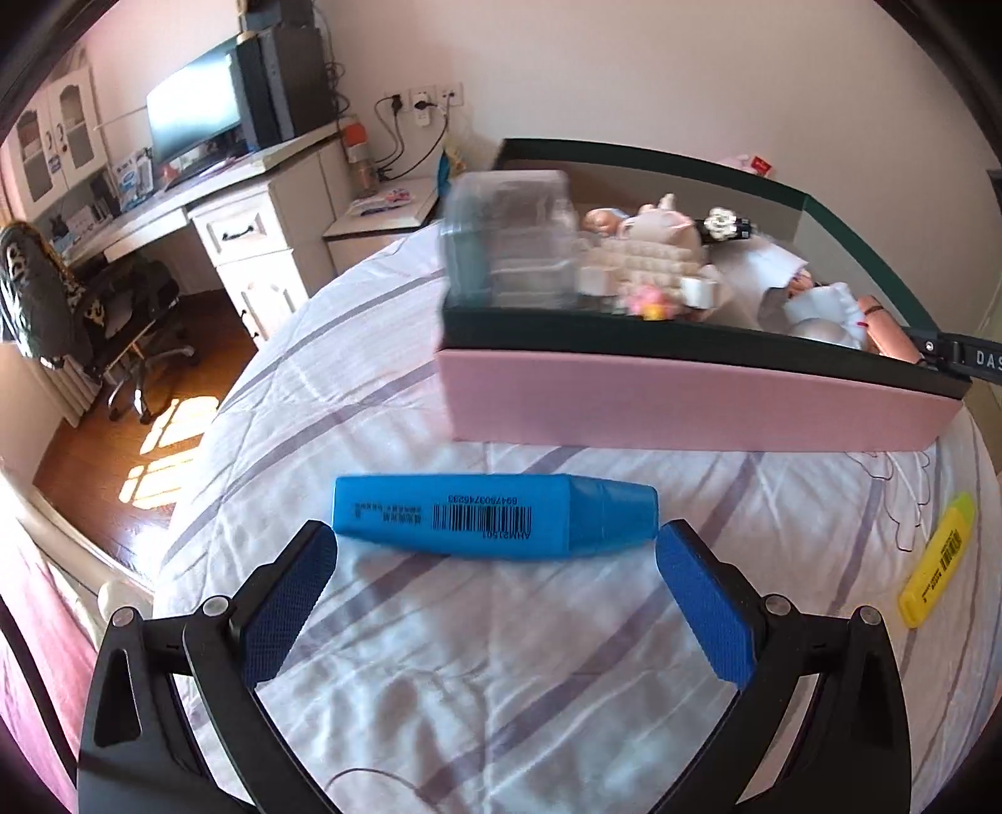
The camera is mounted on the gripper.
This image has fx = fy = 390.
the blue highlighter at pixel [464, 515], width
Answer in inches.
1.0 in
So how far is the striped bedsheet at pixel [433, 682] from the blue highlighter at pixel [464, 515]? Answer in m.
Straight line: 0.052 m.
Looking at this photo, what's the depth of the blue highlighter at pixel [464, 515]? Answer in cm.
10.9 cm, roughly.
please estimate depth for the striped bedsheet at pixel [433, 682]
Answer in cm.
Roughly 8.9 cm from the viewpoint.
